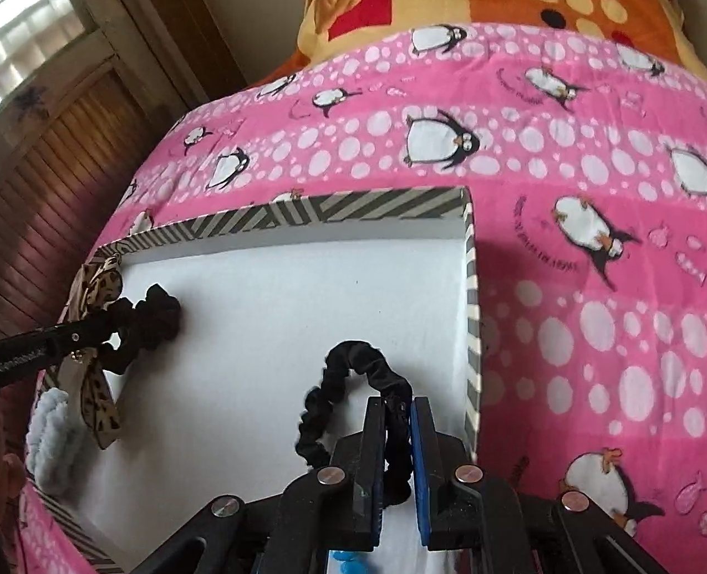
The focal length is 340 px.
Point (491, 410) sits 12.5 cm from the camera.
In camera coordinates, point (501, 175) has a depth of 18.9 cm.
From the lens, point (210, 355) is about 18.5 cm away.
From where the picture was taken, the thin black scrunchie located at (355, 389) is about 14.6 cm away.
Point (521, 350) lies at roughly 13.4 cm from the camera.
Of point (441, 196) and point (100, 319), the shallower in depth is point (441, 196).
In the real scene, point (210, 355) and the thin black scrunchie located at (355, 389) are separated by 9.3 cm, point to point.
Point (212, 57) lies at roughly 55.5 cm from the camera.
